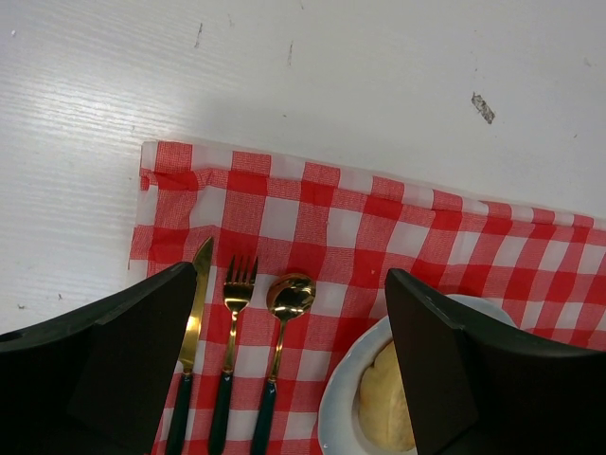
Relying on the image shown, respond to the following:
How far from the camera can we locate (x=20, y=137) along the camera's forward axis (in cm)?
23.8

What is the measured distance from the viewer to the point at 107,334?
81 mm

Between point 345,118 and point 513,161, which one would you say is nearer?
point 345,118

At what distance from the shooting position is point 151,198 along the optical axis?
0.238 metres

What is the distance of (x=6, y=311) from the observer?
0.259 m

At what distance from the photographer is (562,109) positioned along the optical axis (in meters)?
0.339

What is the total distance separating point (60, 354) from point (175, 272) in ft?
0.210

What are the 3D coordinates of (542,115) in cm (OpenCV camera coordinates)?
(21.8, -10.5, 33.5)

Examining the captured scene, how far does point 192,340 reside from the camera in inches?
11.65

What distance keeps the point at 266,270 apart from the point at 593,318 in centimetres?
37.1

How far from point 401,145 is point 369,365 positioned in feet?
0.600

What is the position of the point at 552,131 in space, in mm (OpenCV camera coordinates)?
(232, -93, 342)

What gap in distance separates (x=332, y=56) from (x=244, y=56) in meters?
0.066

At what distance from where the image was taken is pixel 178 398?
0.993 feet

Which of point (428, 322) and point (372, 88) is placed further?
point (372, 88)

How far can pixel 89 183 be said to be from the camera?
0.834 feet

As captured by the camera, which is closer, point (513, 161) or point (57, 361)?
point (57, 361)

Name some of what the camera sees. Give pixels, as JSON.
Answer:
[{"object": "knife", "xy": [198, 303]}]
